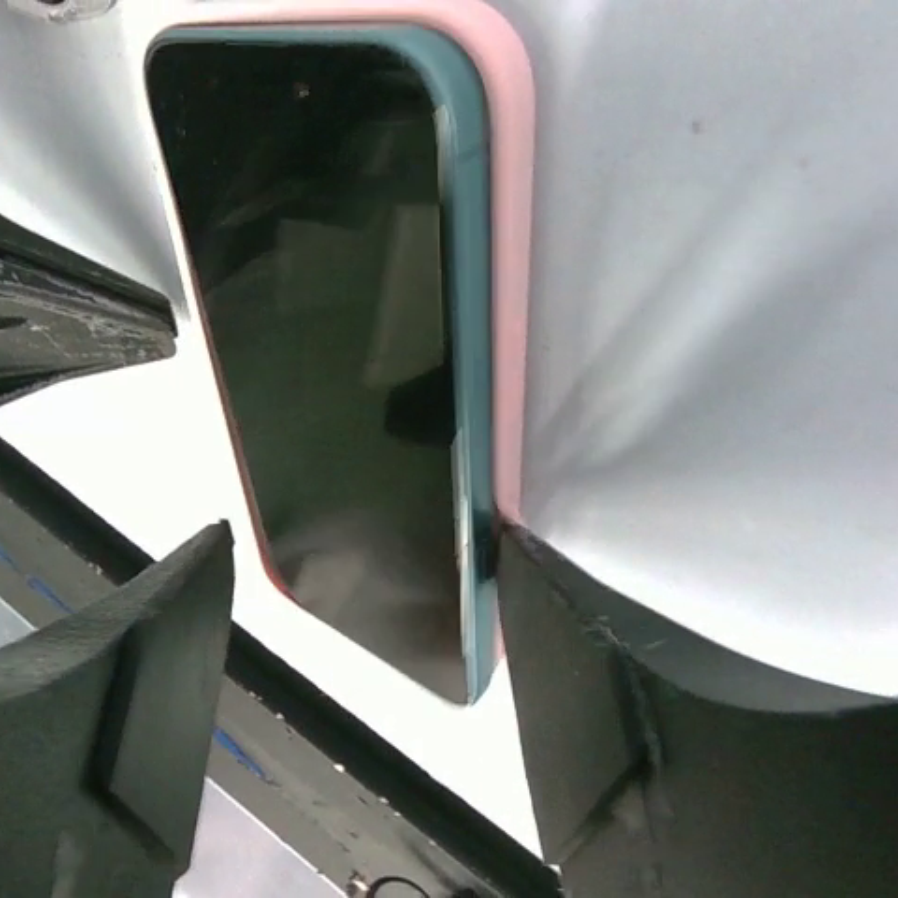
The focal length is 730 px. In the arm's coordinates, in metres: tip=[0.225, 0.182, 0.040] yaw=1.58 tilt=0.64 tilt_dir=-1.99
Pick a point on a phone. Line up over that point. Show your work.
Phone: at (285, 247)
Spot straight below the gripper: (384, 517)
Offset right in the image ≈ -0.021 m
Offset up in the image ≈ 0.054 m
Image right, in the arm's axes = (cos(yaw), sin(yaw)) = (cos(1.58), sin(1.58)) = (-0.009, 1.000)
Image up, in the arm's axes = (-sin(yaw), cos(yaw)) = (-1.000, -0.009)
Move = offset right × image right + offset up × image up = -0.021 × (-0.009, 1.000) + 0.054 × (-1.000, -0.009) = (-0.054, -0.021) m
Target = tip + move = (0.225, 0.182) + (-0.054, -0.021) = (0.171, 0.161) m
Length of the move = √((-0.054)² + (-0.021)²) = 0.058 m
Lined up before the move (within 0.02 m)? 0.058 ≥ 0.02, so no
